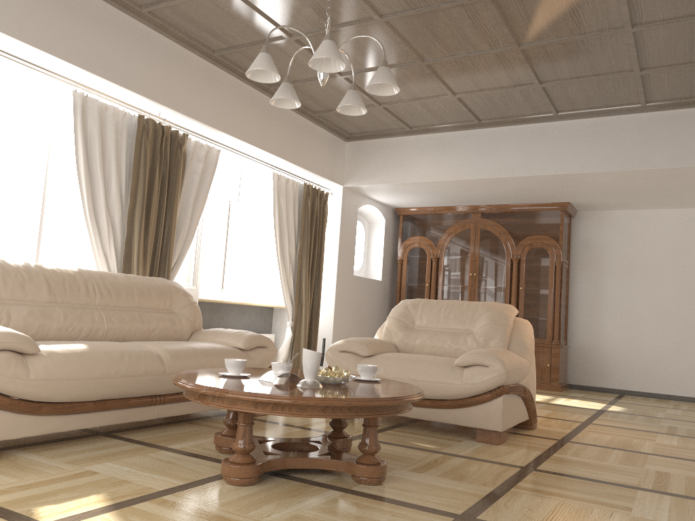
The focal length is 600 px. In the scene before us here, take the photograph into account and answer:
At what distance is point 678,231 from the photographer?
729cm

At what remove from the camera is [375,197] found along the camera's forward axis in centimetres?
787

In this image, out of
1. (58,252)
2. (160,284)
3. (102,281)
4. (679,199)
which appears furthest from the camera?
(679,199)

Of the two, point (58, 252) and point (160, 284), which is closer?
point (160, 284)

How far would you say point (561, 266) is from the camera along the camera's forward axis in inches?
292

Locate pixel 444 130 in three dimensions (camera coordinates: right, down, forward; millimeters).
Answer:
(1081, -1452, 6726)

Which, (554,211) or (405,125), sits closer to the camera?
(405,125)

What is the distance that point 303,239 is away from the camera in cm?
681

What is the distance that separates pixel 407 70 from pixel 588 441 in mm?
3331

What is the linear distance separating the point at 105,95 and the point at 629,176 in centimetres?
489

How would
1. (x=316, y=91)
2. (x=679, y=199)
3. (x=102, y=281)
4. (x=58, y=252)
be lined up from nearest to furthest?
(x=102, y=281), (x=58, y=252), (x=316, y=91), (x=679, y=199)

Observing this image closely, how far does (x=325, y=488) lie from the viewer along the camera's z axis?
2457 mm

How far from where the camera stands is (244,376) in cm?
279

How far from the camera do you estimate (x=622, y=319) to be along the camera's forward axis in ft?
24.5

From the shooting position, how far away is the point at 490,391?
368 cm

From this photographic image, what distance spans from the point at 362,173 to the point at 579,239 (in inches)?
118

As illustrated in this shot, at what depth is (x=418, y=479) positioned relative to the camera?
2707mm

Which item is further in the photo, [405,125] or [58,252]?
[405,125]

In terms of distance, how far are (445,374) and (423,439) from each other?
0.43 m

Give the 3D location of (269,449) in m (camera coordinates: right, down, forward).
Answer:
(-0.35, 0.86, 2.72)

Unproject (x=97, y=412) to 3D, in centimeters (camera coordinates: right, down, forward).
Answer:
(-123, 75, 297)

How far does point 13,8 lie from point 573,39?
3.85m

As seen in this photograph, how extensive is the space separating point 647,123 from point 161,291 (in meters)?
4.71
